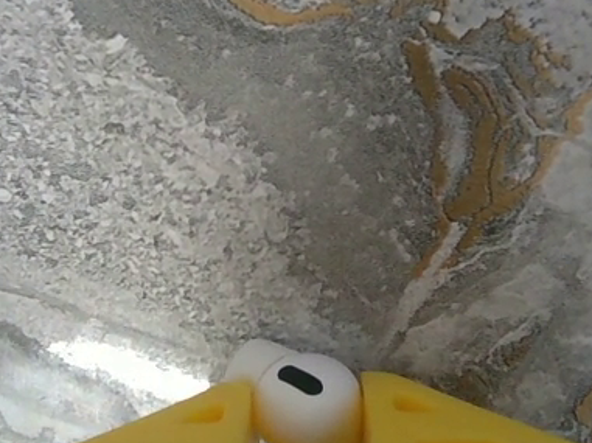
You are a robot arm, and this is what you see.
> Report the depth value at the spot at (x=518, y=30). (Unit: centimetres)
8.1 cm
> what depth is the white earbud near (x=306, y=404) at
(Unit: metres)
0.085 m
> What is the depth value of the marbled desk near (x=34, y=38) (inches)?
3.7 in
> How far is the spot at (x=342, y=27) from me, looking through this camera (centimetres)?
8.5 cm
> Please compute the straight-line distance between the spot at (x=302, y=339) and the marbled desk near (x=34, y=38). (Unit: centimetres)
6.4 cm
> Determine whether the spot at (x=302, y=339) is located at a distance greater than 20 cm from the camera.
No
